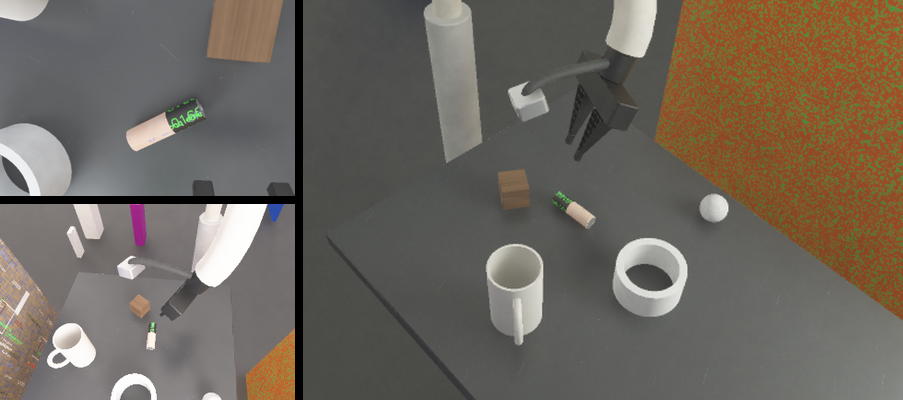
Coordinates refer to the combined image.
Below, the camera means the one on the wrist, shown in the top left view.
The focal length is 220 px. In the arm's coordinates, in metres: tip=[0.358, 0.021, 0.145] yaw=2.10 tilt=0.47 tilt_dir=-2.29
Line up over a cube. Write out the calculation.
Cube: at (244, 26)
Spot straight below the gripper: (225, 137)
Error right in the image: about 0.001 m
Error up in the image: about 0.090 m
Image right, in the arm's axes = (cos(yaw), sin(yaw)) = (cos(2.10), sin(2.10)) = (-0.505, 0.863)
Image up, in the arm's axes = (-sin(yaw), cos(yaw)) = (-0.863, -0.505)
Move = error right * image right + error up * image up = 0.001 * (-0.505, 0.863) + 0.090 * (-0.863, -0.505) = (-0.078, -0.045) m
Target = tip + move = (0.358, 0.021) + (-0.078, -0.045) = (0.280, -0.024) m
Length of the move = sqrt((-0.078)^2 + (-0.045)^2) = 0.090 m
Lined up before the move (within 0.02 m)? 0.090 >= 0.02, so no
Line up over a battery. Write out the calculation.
Battery: at (165, 125)
Spot straight below the gripper: (225, 137)
Error right in the image: about -0.051 m
Error up in the image: about 0.014 m
Image right, in the arm's axes = (cos(yaw), sin(yaw)) = (cos(2.10), sin(2.10)) = (-0.505, 0.863)
Image up, in the arm's axes = (-sin(yaw), cos(yaw)) = (-0.863, -0.505)
Move = error right * image right + error up * image up = -0.051 * (-0.505, 0.863) + 0.014 * (-0.863, -0.505) = (0.014, -0.051) m
Target = tip + move = (0.358, 0.021) + (0.014, -0.051) = (0.372, -0.030) m
Length of the move = sqrt(0.014^2 + (-0.051)^2) = 0.053 m
Lined up before the move (within 0.02 m)? 0.053 >= 0.02, so no
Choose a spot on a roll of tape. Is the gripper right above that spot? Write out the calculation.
Roll of tape: at (37, 169)
Spot straight below the gripper: (225, 137)
Error right in the image: about -0.161 m
Error up in the image: about -0.029 m
Image right, in the arm's axes = (cos(yaw), sin(yaw)) = (cos(2.10), sin(2.10)) = (-0.505, 0.863)
Image up, in the arm's axes = (-sin(yaw), cos(yaw)) = (-0.863, -0.505)
Move = error right * image right + error up * image up = -0.161 * (-0.505, 0.863) + (-0.029) * (-0.863, -0.505) = (0.106, -0.124) m
Target = tip + move = (0.358, 0.021) + (0.106, -0.124) = (0.464, -0.103) m
Length of the move = sqrt(0.106^2 + (-0.124)^2) = 0.163 m
Lined up (within 0.02 m)? 0.163 >= 0.02, so no
